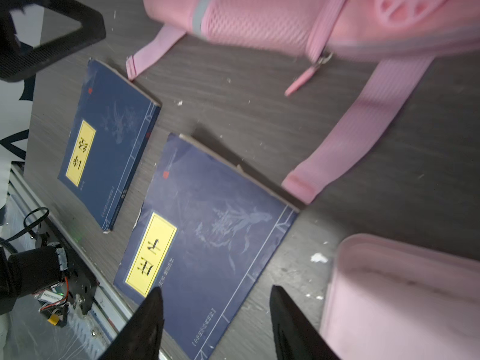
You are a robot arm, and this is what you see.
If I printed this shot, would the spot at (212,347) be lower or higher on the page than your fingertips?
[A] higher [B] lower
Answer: [B] lower
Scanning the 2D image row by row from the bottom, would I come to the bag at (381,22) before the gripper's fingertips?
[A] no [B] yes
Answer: [A] no
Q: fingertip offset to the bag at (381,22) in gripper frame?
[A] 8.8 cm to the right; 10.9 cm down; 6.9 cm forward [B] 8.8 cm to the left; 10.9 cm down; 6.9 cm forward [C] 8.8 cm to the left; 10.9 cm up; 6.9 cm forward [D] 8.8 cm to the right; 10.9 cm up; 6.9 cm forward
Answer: [D] 8.8 cm to the right; 10.9 cm up; 6.9 cm forward
